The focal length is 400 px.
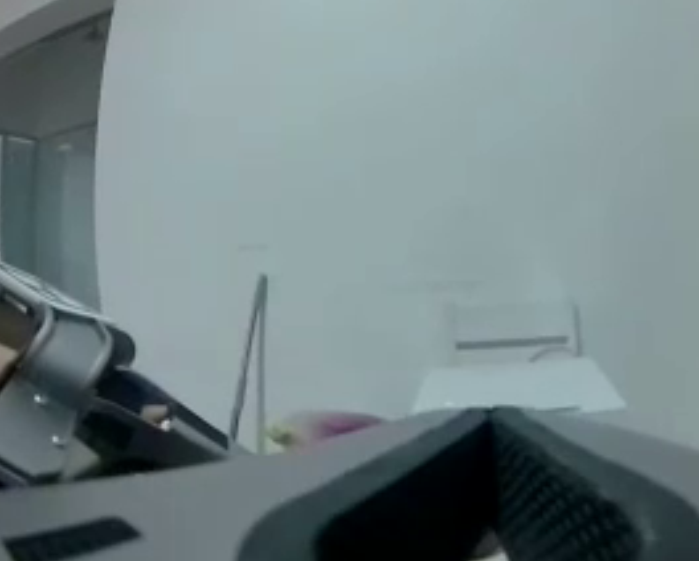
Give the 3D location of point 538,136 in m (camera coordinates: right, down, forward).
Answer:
(0.501, -0.391, 0.951)

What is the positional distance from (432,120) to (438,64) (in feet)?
0.555

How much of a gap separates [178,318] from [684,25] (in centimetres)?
189.6

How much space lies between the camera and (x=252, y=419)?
138.3cm

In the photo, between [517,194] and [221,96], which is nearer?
[517,194]

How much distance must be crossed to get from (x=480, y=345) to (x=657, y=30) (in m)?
1.088

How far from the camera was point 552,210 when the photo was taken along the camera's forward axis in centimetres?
96.9

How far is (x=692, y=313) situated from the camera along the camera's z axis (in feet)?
2.866

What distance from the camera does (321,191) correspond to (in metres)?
1.184

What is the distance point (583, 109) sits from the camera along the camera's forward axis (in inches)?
35.23

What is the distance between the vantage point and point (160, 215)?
4.582ft

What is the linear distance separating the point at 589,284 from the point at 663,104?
1.909ft

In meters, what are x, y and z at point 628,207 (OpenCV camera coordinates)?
(0.751, -0.181, 0.894)

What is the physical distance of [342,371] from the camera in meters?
1.244

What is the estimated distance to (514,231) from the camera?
101.3cm

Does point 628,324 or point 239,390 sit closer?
point 628,324

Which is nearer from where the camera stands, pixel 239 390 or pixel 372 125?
pixel 372 125

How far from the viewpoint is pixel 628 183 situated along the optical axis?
2.900 ft

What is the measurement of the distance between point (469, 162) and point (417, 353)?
56.4cm

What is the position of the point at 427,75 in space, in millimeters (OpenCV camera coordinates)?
(195, -581, 1031)

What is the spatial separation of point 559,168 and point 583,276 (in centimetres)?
31.5
